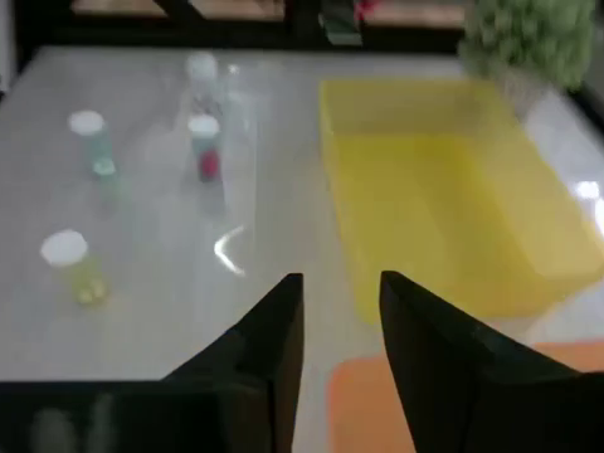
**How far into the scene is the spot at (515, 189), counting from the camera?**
403mm

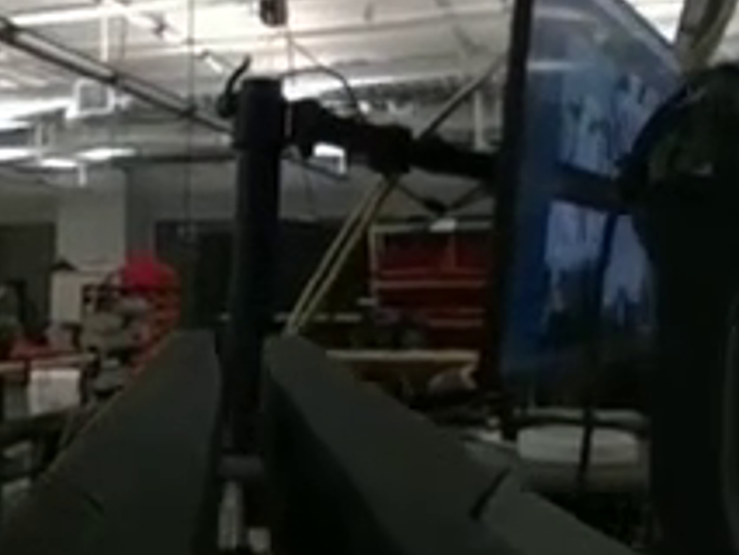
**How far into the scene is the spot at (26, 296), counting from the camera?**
4545mm

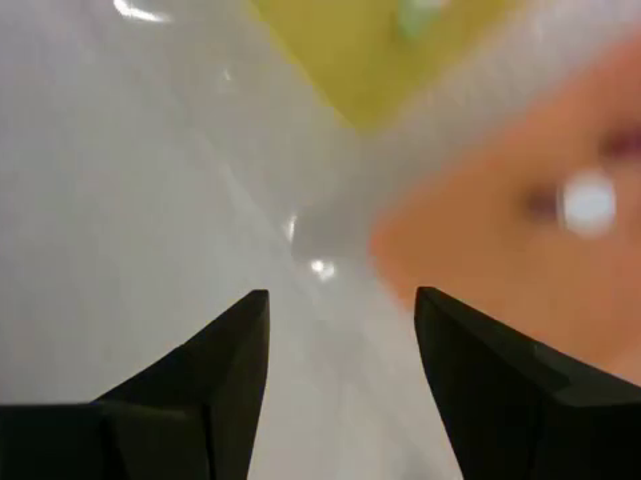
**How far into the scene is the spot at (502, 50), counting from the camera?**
294mm

